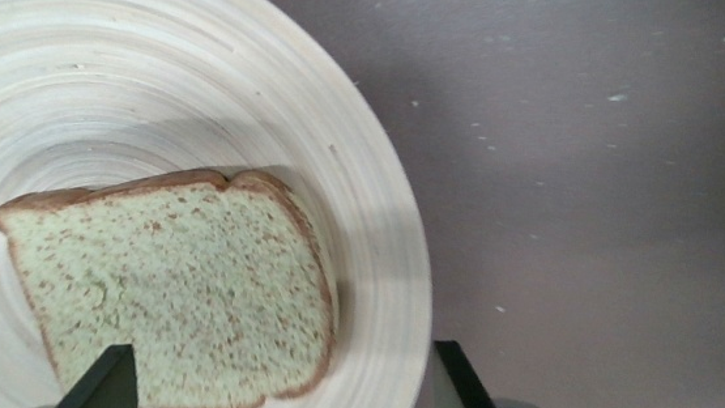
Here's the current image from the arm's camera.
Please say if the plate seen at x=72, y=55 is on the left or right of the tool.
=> Left.
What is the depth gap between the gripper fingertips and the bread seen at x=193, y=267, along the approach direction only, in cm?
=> Approx. 5.8 cm.
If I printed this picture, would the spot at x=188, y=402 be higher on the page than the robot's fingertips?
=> No.
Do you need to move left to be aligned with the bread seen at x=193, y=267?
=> Yes.
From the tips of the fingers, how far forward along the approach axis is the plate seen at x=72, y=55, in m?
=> Approx. 0.057 m.
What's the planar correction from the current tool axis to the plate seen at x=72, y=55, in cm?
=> 9.0 cm left; 10.0 cm up.
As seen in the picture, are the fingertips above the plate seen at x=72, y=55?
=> No.
